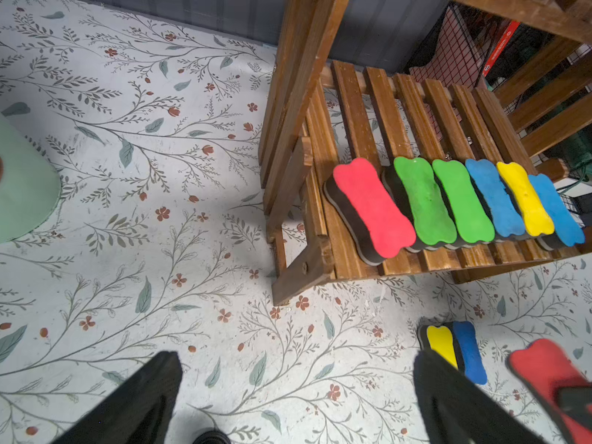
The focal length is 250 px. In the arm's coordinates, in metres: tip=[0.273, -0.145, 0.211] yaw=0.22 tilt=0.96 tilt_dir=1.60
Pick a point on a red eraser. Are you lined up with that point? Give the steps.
Red eraser: pixel (553, 369)
Going straight down, the gripper lands at: (244, 357)
Offset right in the picture ≈ 0.230 m
Offset up in the picture ≈ -0.008 m
Picture right, in the arm's axes = (cos(yaw), sin(yaw)) = (cos(0.22), sin(0.22)) = (0.976, 0.218)
Picture up, in the arm's axes = (-sin(yaw), cos(yaw)) = (-0.218, 0.976)
Move = offset right × picture right + offset up × picture up = 0.230 × (0.976, 0.218) + (-0.008) × (-0.218, 0.976) = (0.226, 0.042) m
Target = tip + move = (0.273, -0.145) + (0.226, 0.042) = (0.499, -0.103) m
Distance to move = √(0.226² + 0.042²) = 0.230 m
Lined up (within 0.02 m)? 0.230 ≥ 0.02, so no
